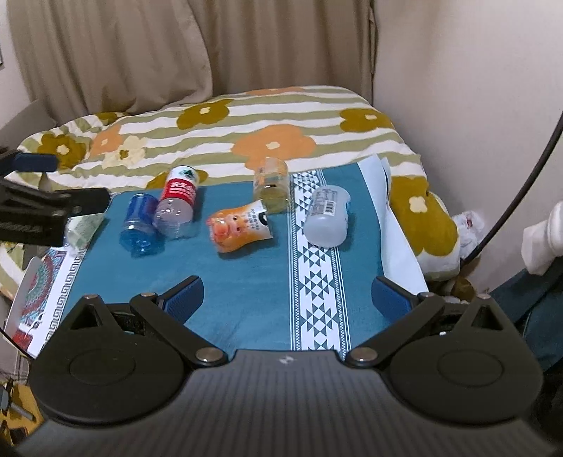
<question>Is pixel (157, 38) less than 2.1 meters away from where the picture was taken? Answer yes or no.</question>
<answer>Yes.</answer>
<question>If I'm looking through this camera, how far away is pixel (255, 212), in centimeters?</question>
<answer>35.3 centimeters.</answer>
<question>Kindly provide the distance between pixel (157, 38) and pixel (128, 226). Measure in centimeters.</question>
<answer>123.0 centimeters.</answer>
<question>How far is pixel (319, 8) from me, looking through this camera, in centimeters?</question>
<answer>103.7 centimeters.</answer>
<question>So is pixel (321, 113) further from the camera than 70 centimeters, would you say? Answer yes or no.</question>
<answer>Yes.</answer>
